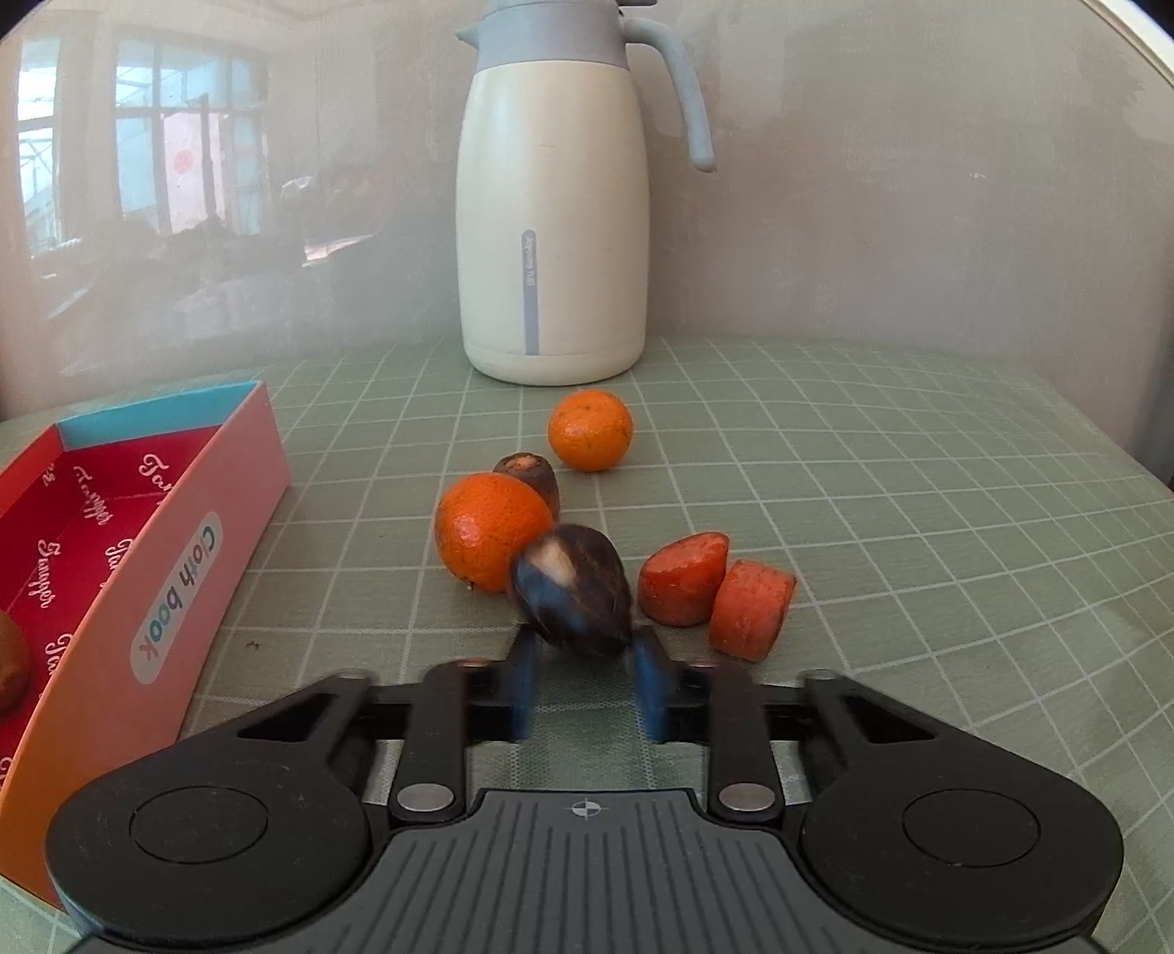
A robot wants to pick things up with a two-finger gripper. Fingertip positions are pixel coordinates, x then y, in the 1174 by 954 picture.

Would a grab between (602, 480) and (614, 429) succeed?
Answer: Yes

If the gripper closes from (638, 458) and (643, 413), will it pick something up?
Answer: No

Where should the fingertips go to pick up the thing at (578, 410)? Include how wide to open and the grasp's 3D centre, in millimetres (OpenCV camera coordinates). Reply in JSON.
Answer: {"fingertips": [[520, 451], [659, 451]], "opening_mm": 67, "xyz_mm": [2, -27, 264]}

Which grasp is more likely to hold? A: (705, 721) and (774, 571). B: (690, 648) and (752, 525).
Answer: A

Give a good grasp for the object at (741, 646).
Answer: [[666, 697], [813, 588]]

